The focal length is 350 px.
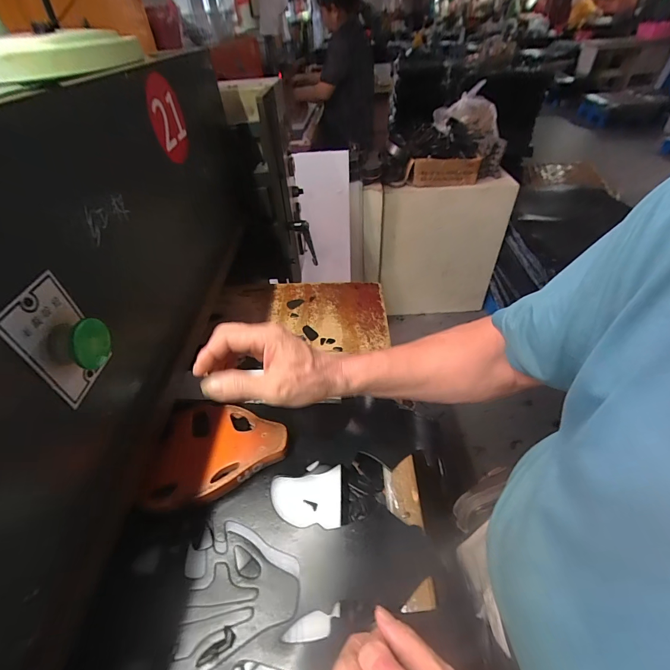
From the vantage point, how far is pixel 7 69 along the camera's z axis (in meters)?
0.413

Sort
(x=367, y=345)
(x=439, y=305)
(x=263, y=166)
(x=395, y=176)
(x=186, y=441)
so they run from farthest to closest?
(x=439, y=305) → (x=395, y=176) → (x=263, y=166) → (x=367, y=345) → (x=186, y=441)

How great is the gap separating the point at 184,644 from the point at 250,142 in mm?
776

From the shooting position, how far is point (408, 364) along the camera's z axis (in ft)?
1.200

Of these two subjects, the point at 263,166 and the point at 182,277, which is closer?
the point at 182,277

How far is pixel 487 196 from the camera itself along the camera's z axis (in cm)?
152.2

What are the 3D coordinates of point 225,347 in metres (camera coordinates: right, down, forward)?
(-0.102, 0.011, 0.322)

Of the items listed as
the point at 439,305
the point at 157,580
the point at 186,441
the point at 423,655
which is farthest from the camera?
the point at 439,305

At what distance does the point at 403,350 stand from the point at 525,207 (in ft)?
5.388

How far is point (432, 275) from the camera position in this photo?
181.0 cm

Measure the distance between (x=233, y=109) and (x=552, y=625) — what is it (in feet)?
2.923

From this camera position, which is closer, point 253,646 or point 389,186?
point 253,646

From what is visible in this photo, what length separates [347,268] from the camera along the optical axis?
1695 mm

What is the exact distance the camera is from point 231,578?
314mm

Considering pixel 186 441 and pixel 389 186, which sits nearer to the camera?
pixel 186 441

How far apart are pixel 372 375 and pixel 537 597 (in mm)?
214

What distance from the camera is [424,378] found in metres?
0.370

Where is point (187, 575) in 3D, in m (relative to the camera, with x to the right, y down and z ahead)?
(-0.136, 0.221, 0.318)

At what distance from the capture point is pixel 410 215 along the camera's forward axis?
5.162 ft

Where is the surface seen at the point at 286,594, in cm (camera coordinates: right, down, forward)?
(-4.2, 22.7, 30.2)

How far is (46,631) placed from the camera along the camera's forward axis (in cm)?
30.3

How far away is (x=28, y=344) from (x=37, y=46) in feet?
1.353

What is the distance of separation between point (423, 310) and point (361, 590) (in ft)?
5.640
